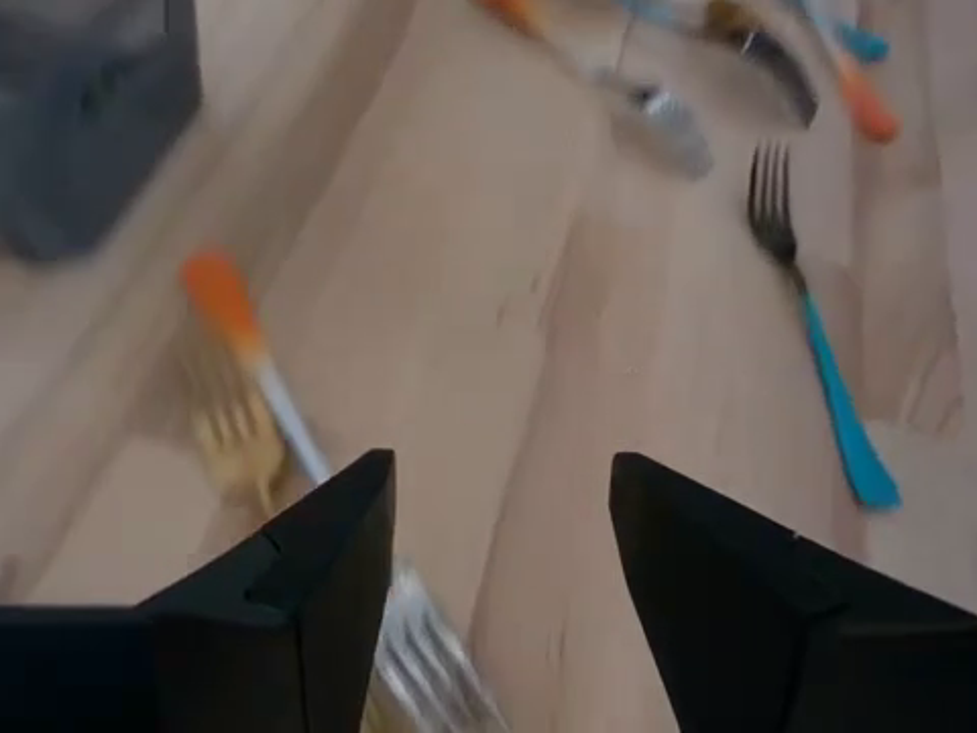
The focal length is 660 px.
1. How far forward along the approach axis does the fork at <870, 479> sit relative to the gripper's fingertips?
[A] 13.5 cm [B] 48.9 cm [C] 25.7 cm
A
2. The fork at <870, 479> left of the gripper?
[A] No [B] Yes
A
